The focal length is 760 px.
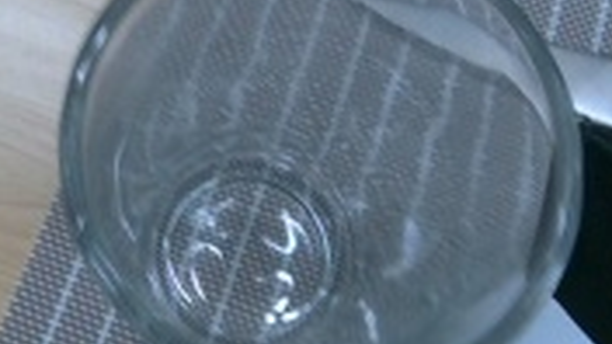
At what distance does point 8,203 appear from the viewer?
0.627ft

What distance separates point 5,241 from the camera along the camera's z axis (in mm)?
188

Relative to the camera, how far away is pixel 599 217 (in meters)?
0.097

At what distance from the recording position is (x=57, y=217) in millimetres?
192

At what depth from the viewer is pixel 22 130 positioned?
0.196 m

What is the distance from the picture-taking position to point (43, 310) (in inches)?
7.32
